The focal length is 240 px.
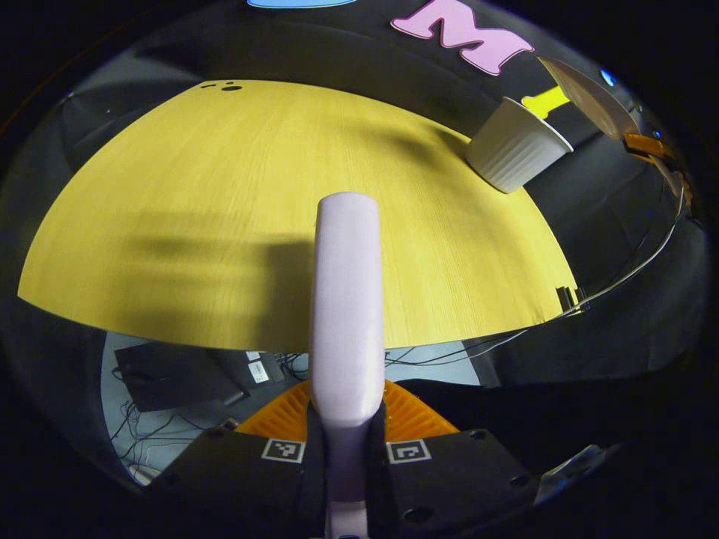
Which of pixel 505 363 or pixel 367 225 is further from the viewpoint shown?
pixel 505 363

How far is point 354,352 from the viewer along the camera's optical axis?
4.11 inches

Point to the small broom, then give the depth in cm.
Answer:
(345, 299), 11.5 cm

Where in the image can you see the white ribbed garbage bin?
(515, 154)

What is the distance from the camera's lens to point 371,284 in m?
0.121

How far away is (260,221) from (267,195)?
43 millimetres

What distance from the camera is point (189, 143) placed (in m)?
0.227

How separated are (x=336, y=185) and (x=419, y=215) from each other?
0.121 metres

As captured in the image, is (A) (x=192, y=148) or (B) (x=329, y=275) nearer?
(B) (x=329, y=275)

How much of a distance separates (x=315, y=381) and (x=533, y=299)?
0.426 metres

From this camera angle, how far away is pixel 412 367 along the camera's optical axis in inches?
40.45

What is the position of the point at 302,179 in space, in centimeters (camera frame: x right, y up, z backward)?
(-6.8, 12.5, -26.6)

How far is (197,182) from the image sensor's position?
0.208 metres

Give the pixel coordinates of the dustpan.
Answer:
[587, 93]

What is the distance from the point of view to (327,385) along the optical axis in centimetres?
9.7

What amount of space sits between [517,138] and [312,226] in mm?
517

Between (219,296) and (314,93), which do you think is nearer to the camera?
(219,296)

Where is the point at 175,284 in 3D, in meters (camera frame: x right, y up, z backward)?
(-0.153, -0.013, -0.157)

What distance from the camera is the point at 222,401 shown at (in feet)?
1.227

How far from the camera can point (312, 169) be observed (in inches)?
11.06
